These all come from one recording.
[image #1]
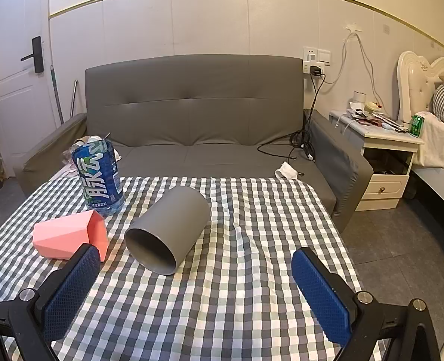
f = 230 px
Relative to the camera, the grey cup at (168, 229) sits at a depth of 230 mm.
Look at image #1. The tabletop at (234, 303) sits 222 mm from the camera.
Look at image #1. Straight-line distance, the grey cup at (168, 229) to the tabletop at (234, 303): 107 mm.
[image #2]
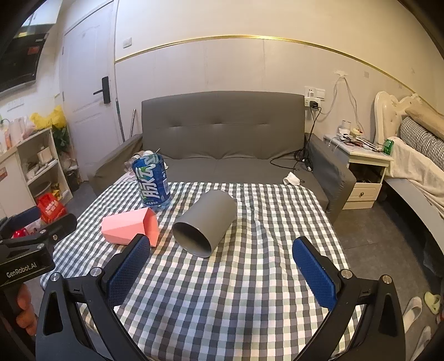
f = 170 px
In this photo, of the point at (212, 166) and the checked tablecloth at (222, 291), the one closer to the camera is the checked tablecloth at (222, 291).
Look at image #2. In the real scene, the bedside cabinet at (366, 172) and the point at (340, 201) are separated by 632 mm, point to point.
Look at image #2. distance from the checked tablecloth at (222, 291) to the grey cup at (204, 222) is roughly 98 mm
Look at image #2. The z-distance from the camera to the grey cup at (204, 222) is 229 mm.
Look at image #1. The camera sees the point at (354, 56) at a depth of 1039 mm.
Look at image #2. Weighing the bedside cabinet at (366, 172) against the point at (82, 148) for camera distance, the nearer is the bedside cabinet at (366, 172).
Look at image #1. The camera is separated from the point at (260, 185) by 419 mm.
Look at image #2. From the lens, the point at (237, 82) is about 1017 mm away.
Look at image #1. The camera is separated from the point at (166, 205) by 260 mm.
